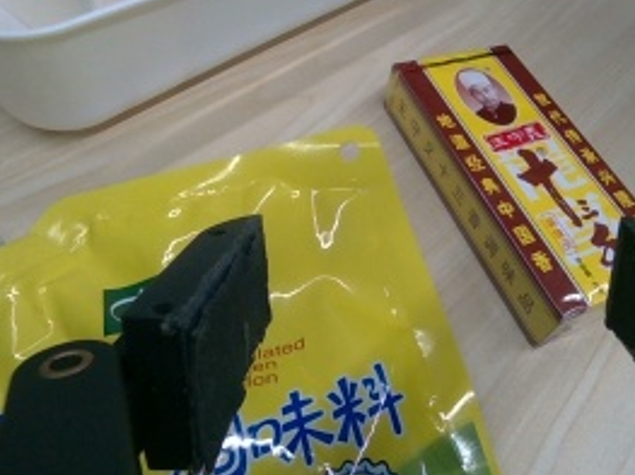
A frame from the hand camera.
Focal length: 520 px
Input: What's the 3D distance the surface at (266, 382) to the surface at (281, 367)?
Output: Approx. 0.6 centimetres
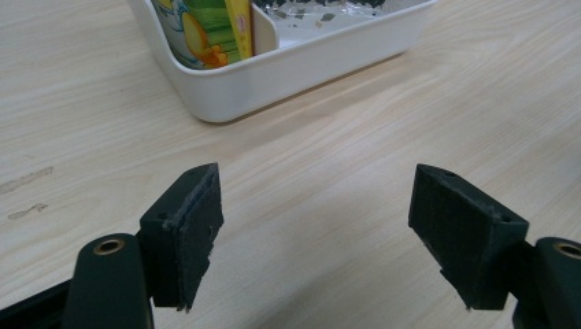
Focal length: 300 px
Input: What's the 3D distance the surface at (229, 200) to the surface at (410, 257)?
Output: Approx. 10.6 centimetres
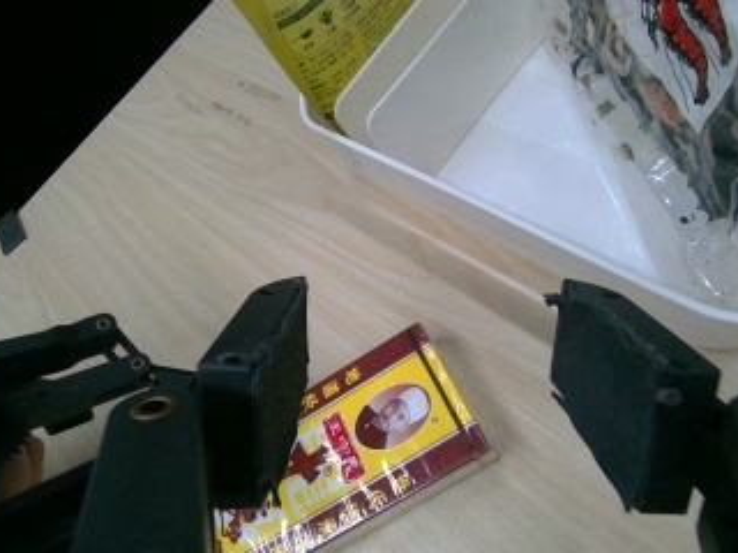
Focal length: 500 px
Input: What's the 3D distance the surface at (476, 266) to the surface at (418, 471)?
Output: Approx. 9.8 centimetres
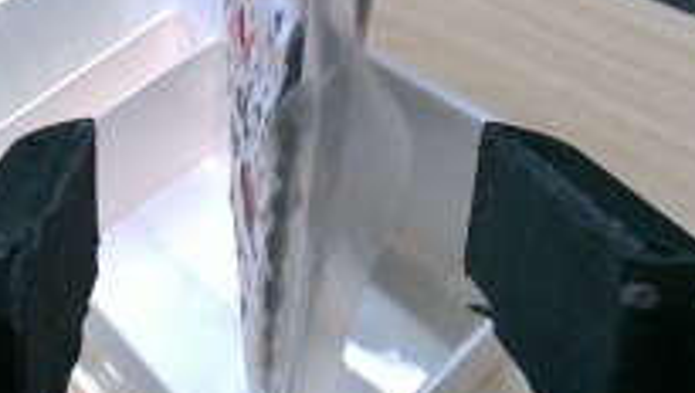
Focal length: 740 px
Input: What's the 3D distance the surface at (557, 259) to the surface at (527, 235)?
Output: Approx. 0.7 centimetres
